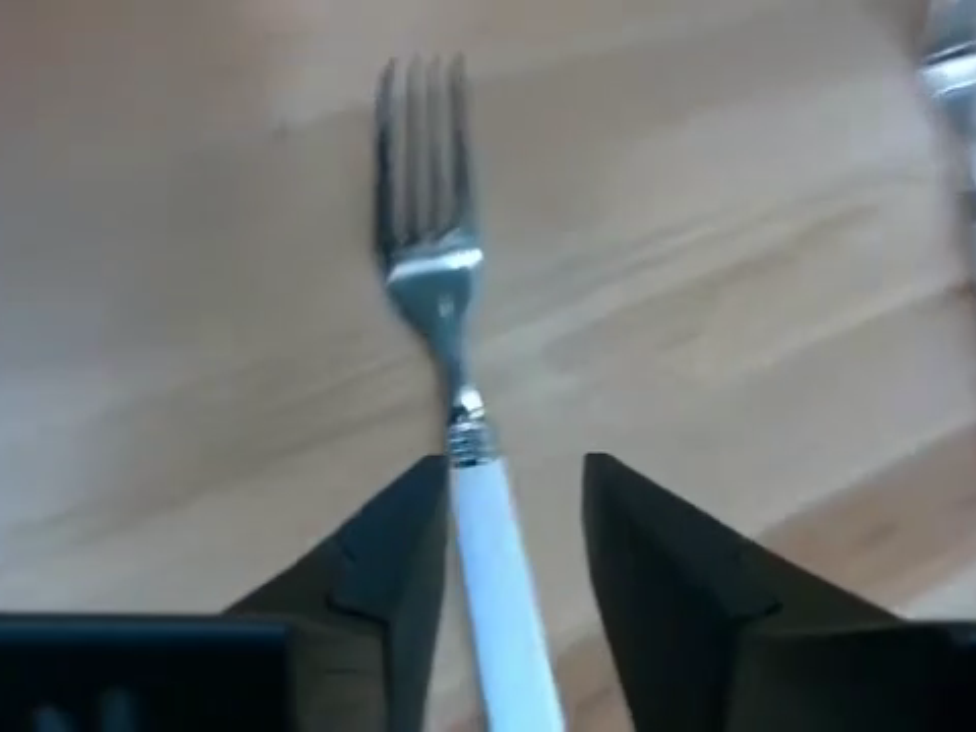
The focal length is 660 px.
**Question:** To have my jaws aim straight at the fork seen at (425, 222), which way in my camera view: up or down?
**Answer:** up

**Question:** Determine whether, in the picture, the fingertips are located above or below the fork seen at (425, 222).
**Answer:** below

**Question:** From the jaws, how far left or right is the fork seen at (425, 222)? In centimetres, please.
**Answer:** 1.9 left

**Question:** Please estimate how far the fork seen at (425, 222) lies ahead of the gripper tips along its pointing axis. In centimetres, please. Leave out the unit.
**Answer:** 5.9

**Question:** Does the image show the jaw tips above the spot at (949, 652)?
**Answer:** yes

